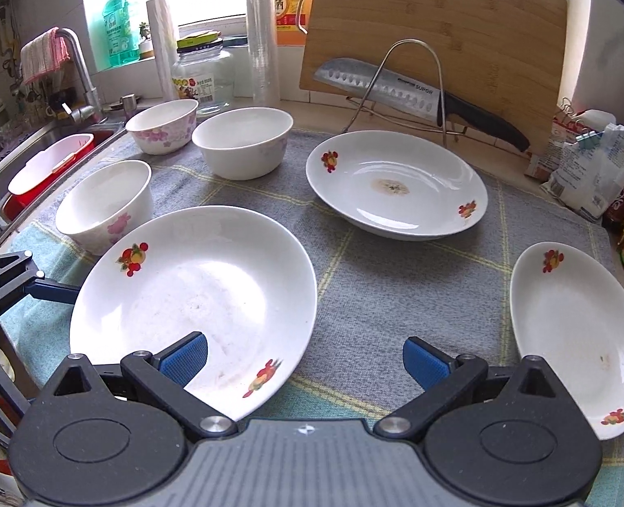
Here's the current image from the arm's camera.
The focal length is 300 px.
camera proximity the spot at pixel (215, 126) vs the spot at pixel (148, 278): the spot at pixel (148, 278)
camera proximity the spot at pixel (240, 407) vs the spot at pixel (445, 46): the spot at pixel (240, 407)
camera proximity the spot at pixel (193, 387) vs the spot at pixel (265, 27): the spot at pixel (193, 387)
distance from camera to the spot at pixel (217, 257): 22.2 centimetres
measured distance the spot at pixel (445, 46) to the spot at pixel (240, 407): 42.0 centimetres
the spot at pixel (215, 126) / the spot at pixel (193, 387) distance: 28.4 centimetres
